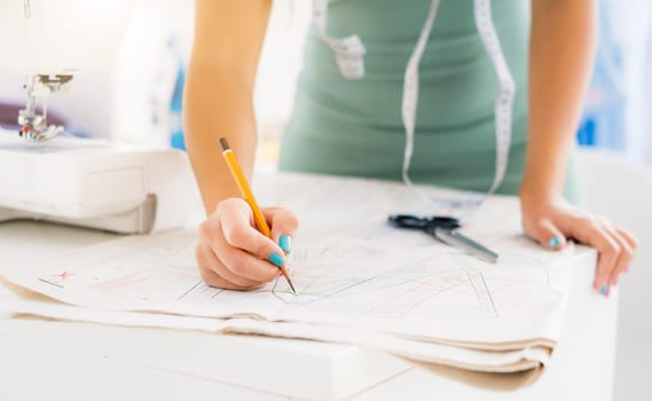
> Which one is closer up, the yellow pencil at [249, 197] or the black scissors at [445, 234]?
yellow pencil
> Estimate the camera's range to the surface at [44, 335]. [meters] Number only.
1.14
> is the surface at [430, 60] more distant from the lens than the surface at [91, 177]
yes
> Compute the depth of the surface at [14, 168] in camera coordinates. [meters] Number only.
1.34
> need distance the yellow pencil at [249, 197] to the black scissors at [445, 234]
[meters] Number only.
0.29
